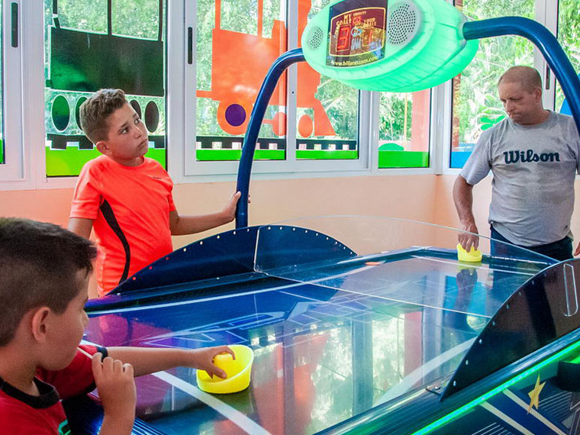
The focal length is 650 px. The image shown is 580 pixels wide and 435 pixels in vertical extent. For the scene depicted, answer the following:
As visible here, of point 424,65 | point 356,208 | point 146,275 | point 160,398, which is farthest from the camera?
point 356,208

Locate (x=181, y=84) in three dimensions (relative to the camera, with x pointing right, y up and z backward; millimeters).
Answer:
(-553, 677, -3319)

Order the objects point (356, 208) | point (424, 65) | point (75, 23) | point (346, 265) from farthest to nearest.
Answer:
point (356, 208)
point (75, 23)
point (346, 265)
point (424, 65)

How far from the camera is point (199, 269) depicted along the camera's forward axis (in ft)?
6.92

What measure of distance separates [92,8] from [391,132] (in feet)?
8.71

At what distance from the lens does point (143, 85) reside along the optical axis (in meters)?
3.17

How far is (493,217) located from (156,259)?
167 centimetres

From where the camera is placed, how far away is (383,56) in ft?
5.23

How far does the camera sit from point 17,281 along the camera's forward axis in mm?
913

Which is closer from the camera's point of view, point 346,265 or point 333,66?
point 333,66

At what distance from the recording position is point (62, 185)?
9.28 ft

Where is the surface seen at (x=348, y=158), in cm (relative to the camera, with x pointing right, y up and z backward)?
(40, 41, -455)

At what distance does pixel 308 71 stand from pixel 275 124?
45cm

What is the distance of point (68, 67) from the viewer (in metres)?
2.87

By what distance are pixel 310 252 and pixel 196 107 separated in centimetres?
139

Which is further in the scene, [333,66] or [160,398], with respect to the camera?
[333,66]

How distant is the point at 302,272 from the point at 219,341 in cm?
82

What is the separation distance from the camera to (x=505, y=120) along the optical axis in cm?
310

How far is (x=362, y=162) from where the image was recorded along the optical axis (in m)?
4.66

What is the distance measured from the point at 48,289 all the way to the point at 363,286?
1.29 metres

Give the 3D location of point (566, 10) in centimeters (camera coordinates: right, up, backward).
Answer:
(188, 141, -456)

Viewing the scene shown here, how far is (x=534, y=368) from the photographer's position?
1416 mm

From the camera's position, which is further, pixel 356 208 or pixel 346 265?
pixel 356 208
